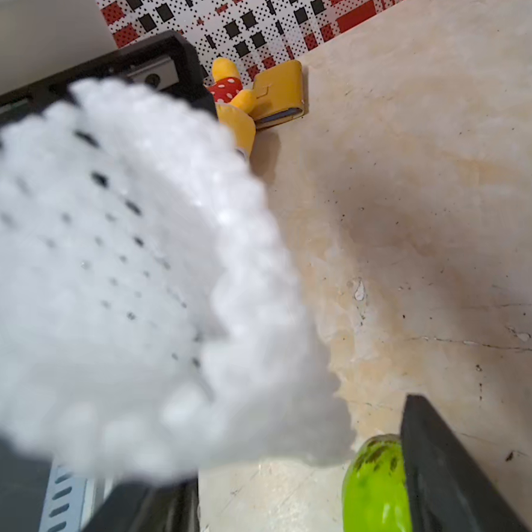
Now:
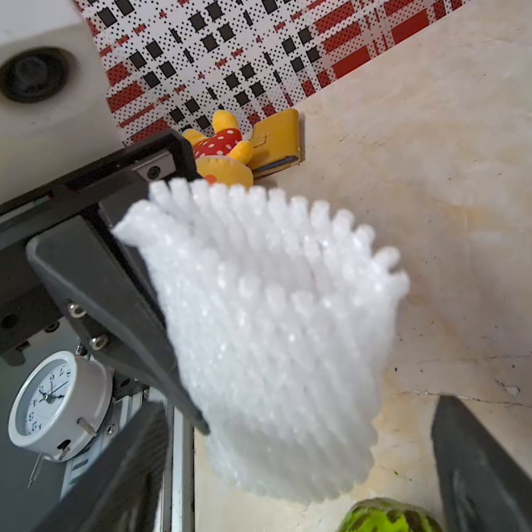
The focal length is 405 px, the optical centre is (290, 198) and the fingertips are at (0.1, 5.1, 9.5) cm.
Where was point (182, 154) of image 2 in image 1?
[186, 64]
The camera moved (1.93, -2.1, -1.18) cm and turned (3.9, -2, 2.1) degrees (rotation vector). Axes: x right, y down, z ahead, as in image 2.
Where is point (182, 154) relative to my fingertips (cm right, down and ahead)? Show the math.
Same point in image 1: (186, 64)
Lens distortion: small, but non-square pixels can throw off triangulation
Estimated depth ≈ 18.6 cm
Right of the camera = (x - centre x) · depth / focal length = (182 - 290) · 18.6 / 405 = -5.0 cm
Down from the camera = (y - centre y) · depth / focal length = (154 - 198) · 18.6 / 405 = -2.0 cm
Offset = (right, down, depth) - fingertips = (-5.0, -2.0, 18.6) - (0.1, 5.1, 9.5) = (-5.1, -7.1, 9.1) cm
Between the fingers? no
